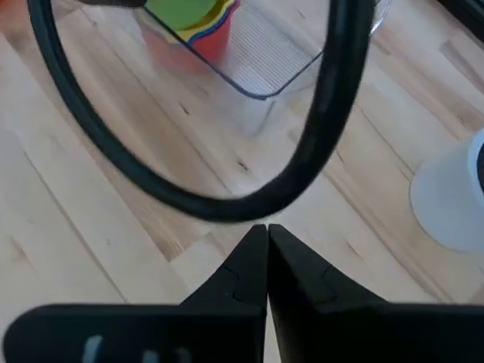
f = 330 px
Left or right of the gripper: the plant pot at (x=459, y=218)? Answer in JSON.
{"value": "right"}
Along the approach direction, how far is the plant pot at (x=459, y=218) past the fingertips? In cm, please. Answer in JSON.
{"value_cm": 13.0}
